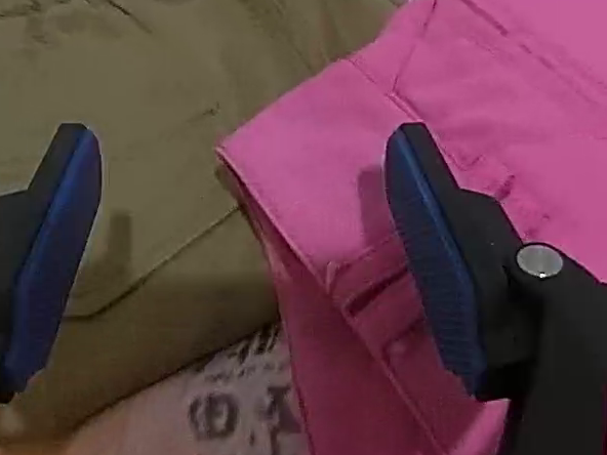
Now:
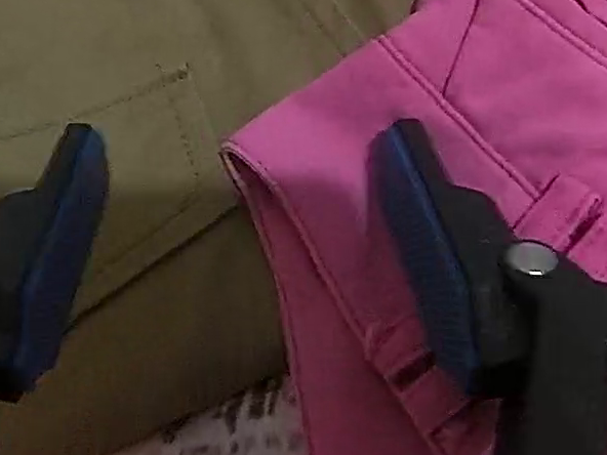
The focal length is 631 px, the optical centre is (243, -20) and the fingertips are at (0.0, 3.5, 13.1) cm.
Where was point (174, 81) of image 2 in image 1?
[206, 117]
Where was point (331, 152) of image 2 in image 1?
[307, 157]
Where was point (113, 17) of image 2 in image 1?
[162, 71]
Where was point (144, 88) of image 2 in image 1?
[184, 123]
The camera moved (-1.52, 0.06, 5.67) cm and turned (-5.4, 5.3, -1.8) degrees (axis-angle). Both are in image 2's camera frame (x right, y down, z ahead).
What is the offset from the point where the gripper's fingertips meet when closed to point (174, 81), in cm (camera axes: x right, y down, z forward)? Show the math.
Match in image 1: (206, 117)
Lens distortion: small
Without the rotation = (206, 117) rotated by (5.4, -5.3, 1.8) degrees = (145, 55)
Parallax in x = 145 − 174 = -29 px
Pixels from centre = 145 − 243 = -98 px
Depth = (focal length × move right − pixels from centre × move ahead) / parallax = (631 × (-1.52) − (-98) × 5.67) / (-29) = (-959.12 − (-555.66)) / (-29) = -403.46 / (-29) = 13.9 cm
Right of the camera = (x − centre x) × depth / focal length = (174 − 243) × 13.9 / 631 = -1.5 cm
Down from the camera = (y − centre y) × depth / focal length = (81 − (-20)) × 13.9 / 631 = 2.2 cm
Offset = (right, down, depth) − fingertips = (-1.5, 2.2, 13.9) − (0.0, 3.5, 13.1) = (-1.5, -1.3, 0.8) cm
Between the fingers? maybe
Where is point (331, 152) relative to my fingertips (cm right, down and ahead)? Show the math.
Match in image 1: (307, 157)
Lens distortion: small
Without the rotation = (307, 157) rotated by (5.4, -5.3, 1.8) degrees = (243, 95)
Parallax in x = 243 − 331 = -88 px
Pixels from centre = 243 − 243 = 0 px
Depth = (focal length × move right − pixels from centre × move ahead) / parallax = (631 × (-1.52) − 0 × 5.67) / (-88) = (-959.12 − 0) / (-88) = -959.12 / (-88) = 10.9 cm
Right of the camera ≈ 1.6 cm
Down from the camera ≈ 3.1 cm
Offset = (right, down, depth) − fingertips = (1.6, 3.1, 10.9) − (0.0, 3.5, 13.1) = (1.6, -0.4, -2.2) cm
Between the fingers? yes
